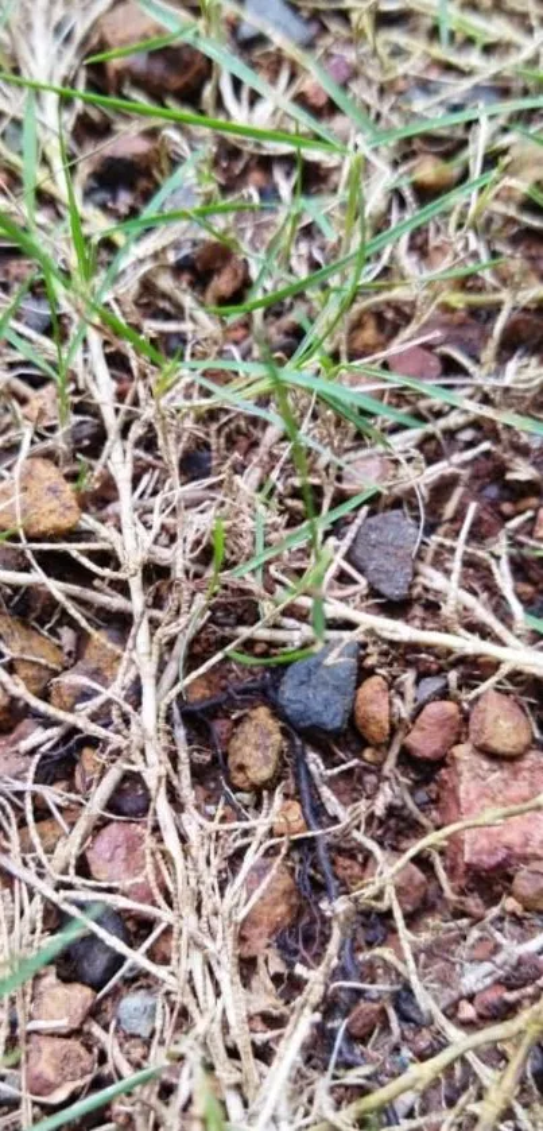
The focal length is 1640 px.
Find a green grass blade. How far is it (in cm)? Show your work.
Position in the image: (369, 248)
Endpoints: (216, 313), (493, 175)
Size in pixels = sqrt((493 - 216)^2 + (313 - 175)^2) = 309 px
Physical size: about 5.9 cm
Distance = focal length * physical size / size in pixels = 1640 * 5.9 / 309 = 31.3 cm
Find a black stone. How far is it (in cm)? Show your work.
Position in the image: (321, 689)
Endpoints: (295, 728), (352, 642)
Size in pixels = sqrt((352 - 295)^2 + (728 - 642)^2) = 103 px
Physical size: about 1.9 cm
Distance = focal length * physical size / size in pixels = 1640 * 1.9 / 103 = 30.3 cm
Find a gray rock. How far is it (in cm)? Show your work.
Position in the image: (93, 953)
Endpoints: (72, 980), (121, 920)
Size in pixels = sqrt((121 - 72)^2 + (980 - 920)^2) = 77 px
Physical size: about 1.4 cm
Distance = focal length * physical size / size in pixels = 1640 * 1.4 / 77 = 29.8 cm
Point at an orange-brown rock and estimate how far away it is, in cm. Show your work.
Position in the image: (268, 906)
Endpoints: (252, 957), (282, 863)
Size in pixels = sqrt((282 - 252)^2 + (957 - 863)^2) = 99 px
Physical size: about 1.8 cm
Distance = focal length * physical size / size in pixels = 1640 * 1.8 / 99 = 29.8 cm
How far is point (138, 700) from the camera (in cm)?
30.8
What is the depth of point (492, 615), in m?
0.318
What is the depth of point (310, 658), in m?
0.313
